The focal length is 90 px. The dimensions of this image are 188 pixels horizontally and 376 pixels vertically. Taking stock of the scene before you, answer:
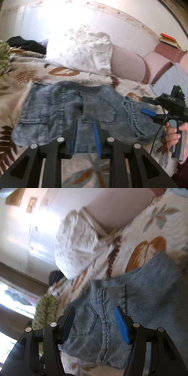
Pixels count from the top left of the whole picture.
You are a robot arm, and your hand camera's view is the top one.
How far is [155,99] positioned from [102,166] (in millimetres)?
215

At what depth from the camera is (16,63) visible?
31.9cm

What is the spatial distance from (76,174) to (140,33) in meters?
1.120

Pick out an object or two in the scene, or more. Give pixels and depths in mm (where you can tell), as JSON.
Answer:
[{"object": "pink bolster", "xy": [126, 65], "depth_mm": 596}, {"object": "black garment", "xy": [28, 44], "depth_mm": 375}, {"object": "white pillow", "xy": [83, 53], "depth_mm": 420}, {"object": "light blue cloth", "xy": [173, 82]}]

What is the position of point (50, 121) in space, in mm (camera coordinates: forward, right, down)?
(144, -78, 50)

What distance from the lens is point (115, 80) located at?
1.646ft

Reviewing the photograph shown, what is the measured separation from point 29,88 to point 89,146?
0.760 feet

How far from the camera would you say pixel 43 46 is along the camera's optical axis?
0.438 m

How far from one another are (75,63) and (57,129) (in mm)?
360

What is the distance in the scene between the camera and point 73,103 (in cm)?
18.5

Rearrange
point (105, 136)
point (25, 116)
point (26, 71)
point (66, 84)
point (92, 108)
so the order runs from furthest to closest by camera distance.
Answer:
point (26, 71)
point (66, 84)
point (92, 108)
point (25, 116)
point (105, 136)

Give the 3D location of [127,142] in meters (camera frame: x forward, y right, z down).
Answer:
(0.171, 0.078, 0.106)

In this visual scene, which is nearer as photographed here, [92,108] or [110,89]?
[92,108]

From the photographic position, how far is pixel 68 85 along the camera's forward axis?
240mm

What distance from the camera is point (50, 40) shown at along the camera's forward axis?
0.396m

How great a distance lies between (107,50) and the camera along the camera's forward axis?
51.2 cm

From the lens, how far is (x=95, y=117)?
0.660ft

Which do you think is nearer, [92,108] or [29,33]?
[92,108]
